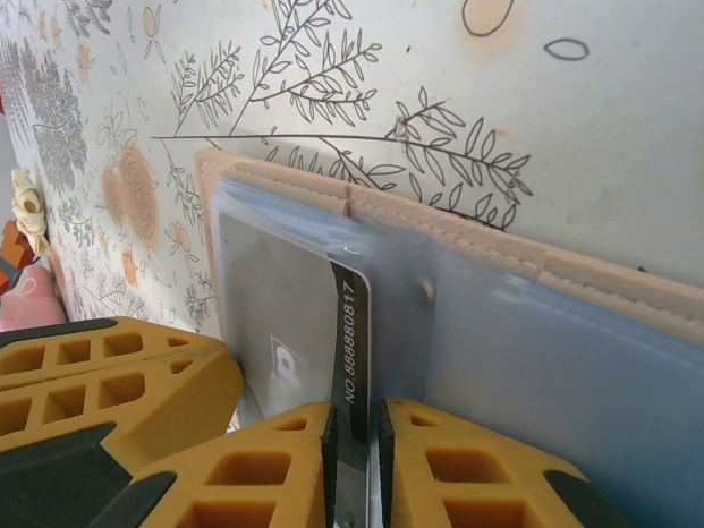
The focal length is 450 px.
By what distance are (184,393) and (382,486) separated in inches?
2.12

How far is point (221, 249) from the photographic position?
119mm

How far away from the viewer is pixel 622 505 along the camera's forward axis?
65mm

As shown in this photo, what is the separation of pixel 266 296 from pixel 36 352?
69 millimetres

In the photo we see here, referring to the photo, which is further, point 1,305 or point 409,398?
point 1,305

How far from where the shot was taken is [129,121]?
189 mm

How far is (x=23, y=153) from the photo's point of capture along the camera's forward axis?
419 mm

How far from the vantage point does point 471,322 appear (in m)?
0.077

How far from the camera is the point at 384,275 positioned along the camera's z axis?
7.9 cm

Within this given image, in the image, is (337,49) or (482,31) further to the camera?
(337,49)

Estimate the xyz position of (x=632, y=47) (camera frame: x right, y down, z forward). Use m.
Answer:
(0.035, -0.027, 0.054)

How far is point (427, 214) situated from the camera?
81 millimetres

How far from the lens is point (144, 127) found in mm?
179

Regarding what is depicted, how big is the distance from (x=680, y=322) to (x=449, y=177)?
4.0cm

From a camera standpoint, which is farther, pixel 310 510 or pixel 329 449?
pixel 329 449

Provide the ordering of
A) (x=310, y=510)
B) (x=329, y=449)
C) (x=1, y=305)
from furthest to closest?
(x=1, y=305) > (x=329, y=449) > (x=310, y=510)

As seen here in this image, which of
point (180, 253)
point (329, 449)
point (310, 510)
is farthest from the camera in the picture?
point (180, 253)

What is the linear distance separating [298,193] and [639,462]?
83mm

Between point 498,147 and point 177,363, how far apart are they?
96mm

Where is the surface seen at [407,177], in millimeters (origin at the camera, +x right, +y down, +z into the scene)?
(11, -17, 85)

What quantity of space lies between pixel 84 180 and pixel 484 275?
0.275 metres

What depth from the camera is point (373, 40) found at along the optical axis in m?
0.084

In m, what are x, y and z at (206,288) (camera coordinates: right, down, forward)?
(-0.055, 0.009, 0.170)
